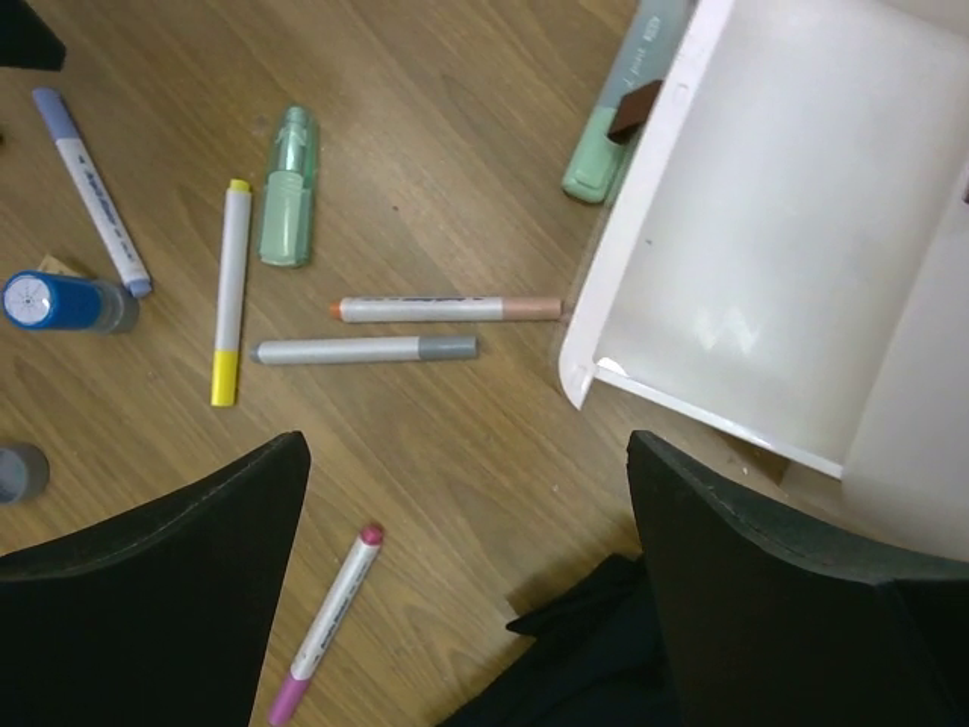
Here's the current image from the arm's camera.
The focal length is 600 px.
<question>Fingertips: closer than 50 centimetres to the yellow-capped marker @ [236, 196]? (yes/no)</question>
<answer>yes</answer>
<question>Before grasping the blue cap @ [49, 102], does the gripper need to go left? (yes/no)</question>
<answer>yes</answer>
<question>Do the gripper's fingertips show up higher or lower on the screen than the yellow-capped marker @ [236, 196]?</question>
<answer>lower</answer>
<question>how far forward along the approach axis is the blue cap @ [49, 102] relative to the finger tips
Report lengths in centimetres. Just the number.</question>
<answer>23.7</answer>
